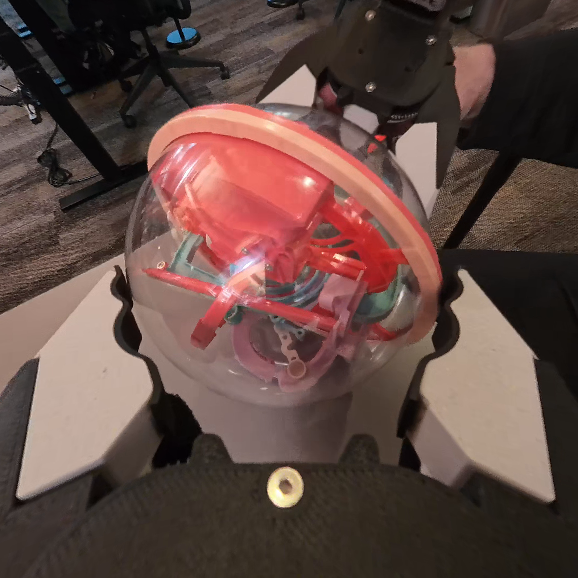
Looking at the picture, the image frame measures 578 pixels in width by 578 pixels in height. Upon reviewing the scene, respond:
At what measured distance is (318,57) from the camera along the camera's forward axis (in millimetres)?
187

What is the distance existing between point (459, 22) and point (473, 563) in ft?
8.339

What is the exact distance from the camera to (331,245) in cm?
10.7

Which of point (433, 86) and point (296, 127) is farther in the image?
point (433, 86)

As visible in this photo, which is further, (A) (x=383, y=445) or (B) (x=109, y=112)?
(B) (x=109, y=112)

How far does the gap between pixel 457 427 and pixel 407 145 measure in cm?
17.5

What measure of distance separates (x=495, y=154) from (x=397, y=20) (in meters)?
1.382

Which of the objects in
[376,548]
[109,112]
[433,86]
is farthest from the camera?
[109,112]

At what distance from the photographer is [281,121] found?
0.095 metres

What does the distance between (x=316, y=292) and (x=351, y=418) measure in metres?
0.151

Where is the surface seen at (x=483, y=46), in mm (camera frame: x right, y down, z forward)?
(154, -192, 230)

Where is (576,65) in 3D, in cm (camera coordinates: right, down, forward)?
(22.6, -17.6, 22.9)

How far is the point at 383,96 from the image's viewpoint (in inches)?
7.12

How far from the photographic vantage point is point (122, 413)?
0.065 meters

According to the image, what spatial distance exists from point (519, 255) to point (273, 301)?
1.480 ft

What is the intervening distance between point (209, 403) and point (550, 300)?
1.328 feet

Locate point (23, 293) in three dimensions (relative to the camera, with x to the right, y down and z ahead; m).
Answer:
(-1.088, 0.016, 1.187)

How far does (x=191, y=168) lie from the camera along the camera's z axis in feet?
0.352

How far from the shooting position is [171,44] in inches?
77.87

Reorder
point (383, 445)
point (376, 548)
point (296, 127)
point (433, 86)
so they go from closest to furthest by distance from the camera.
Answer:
point (376, 548) < point (296, 127) < point (433, 86) < point (383, 445)

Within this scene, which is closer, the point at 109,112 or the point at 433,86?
the point at 433,86

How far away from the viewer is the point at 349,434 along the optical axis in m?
0.216

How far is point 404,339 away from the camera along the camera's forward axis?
0.424ft
